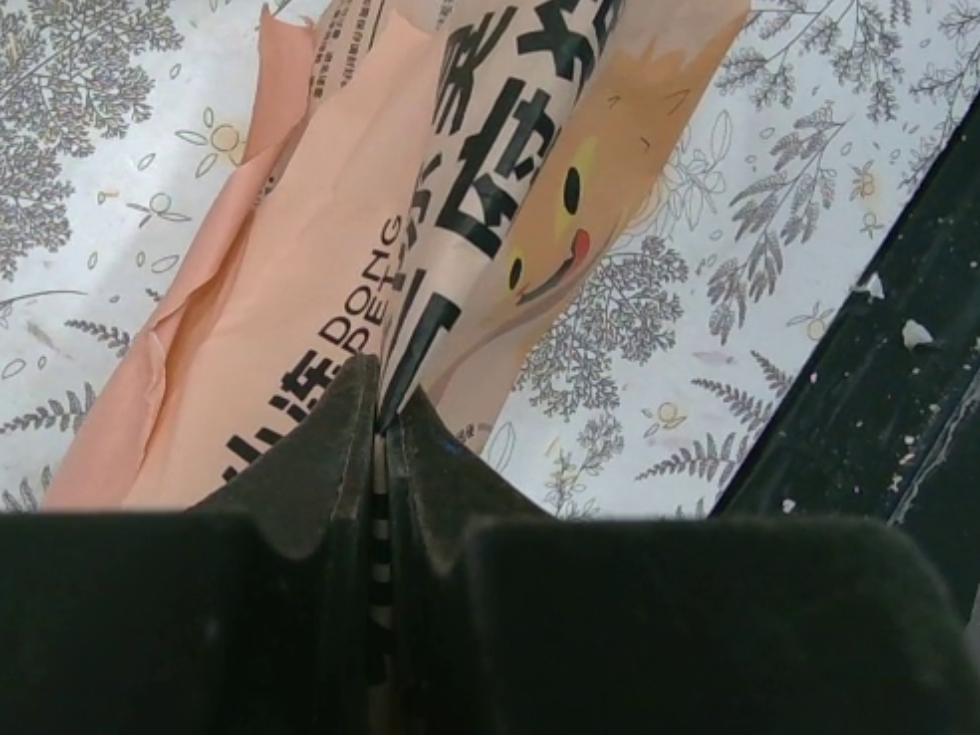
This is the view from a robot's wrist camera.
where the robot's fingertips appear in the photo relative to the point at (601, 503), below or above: Above.
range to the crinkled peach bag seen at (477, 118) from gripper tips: 5.6 cm.
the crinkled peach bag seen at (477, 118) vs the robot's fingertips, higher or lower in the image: Higher.
